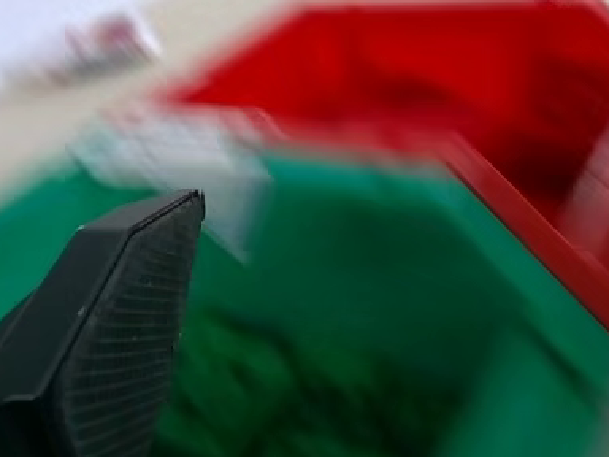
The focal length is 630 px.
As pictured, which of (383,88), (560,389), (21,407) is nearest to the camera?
(21,407)

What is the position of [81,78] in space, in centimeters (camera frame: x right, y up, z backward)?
(-21.1, 14.3, -60.1)

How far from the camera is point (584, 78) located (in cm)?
22.4

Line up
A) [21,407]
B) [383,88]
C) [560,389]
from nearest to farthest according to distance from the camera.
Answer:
[21,407] → [560,389] → [383,88]

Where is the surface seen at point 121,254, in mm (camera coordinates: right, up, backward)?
(-21, -3, -75)

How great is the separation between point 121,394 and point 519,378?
0.309 ft

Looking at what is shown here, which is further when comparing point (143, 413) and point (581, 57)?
point (581, 57)

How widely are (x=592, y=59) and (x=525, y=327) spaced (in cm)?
12.8

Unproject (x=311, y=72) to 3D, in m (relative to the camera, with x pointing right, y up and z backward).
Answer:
(0.003, 0.075, -0.292)

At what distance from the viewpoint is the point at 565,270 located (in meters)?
0.14

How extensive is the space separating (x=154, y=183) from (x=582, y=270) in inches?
5.09

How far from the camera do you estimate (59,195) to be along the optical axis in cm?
20.5

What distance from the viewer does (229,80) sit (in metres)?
0.26

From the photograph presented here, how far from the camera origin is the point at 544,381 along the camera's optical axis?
0.444ft

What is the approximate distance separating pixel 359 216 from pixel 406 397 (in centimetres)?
5.5

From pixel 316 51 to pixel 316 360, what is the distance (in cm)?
15.7

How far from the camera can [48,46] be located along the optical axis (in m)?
0.62

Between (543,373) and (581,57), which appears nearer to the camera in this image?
(543,373)

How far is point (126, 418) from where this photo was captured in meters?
0.07

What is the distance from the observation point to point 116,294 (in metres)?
0.07

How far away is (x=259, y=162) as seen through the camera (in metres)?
0.18

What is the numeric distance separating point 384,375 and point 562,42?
5.62 inches

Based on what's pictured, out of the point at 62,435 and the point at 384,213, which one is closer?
the point at 62,435
